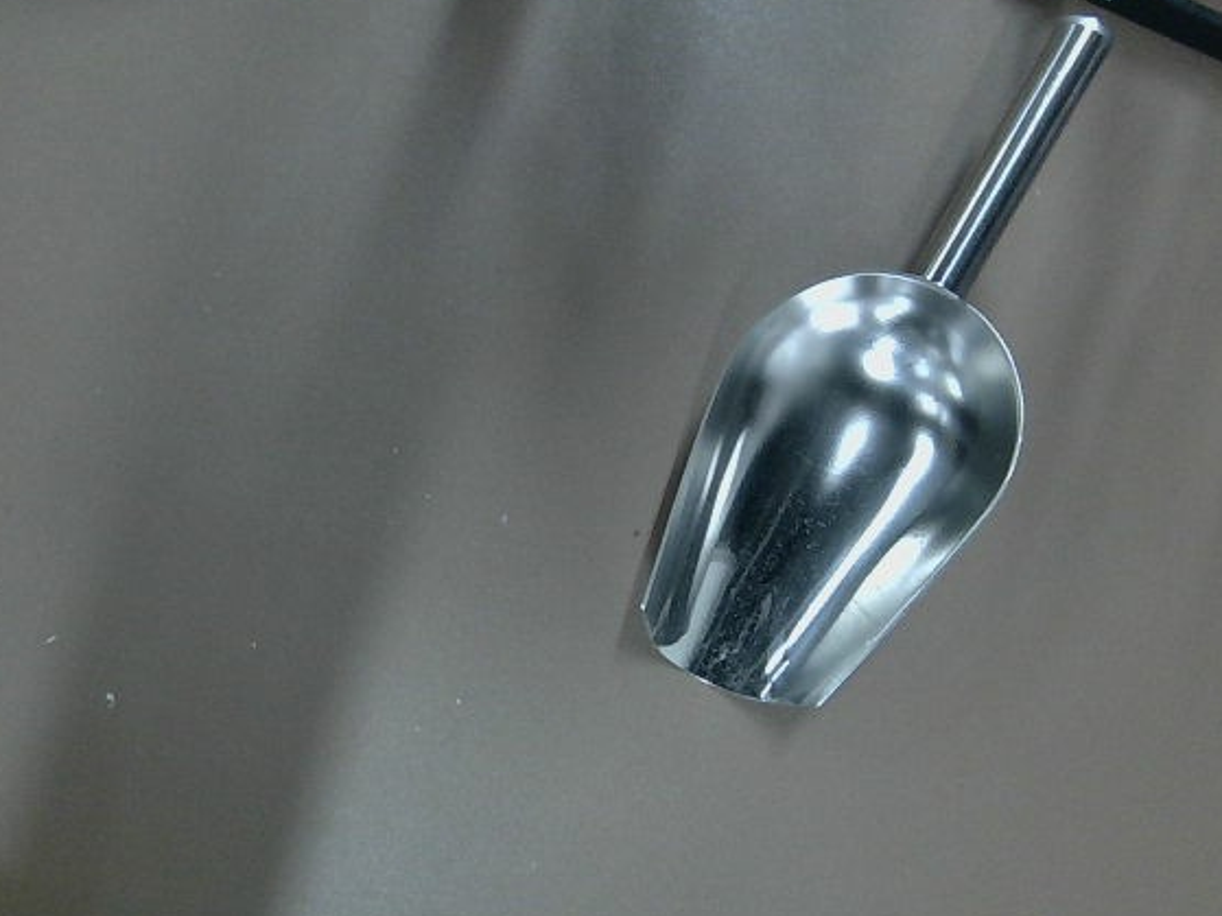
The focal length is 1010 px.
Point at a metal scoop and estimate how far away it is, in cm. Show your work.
Position in the image: (858, 438)
Opposite edges: (818, 284), (1015, 451)
Apparent size = √((1015 − 818)² + (451 − 284)²) = 258 px
True size ≈ 8.2 cm
Distance = focal length × true size ÷ apparent size = 1010 × 8.2 ÷ 258 = 32.1 cm
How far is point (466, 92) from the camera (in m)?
0.35
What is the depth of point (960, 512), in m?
0.32
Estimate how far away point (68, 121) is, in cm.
33.3
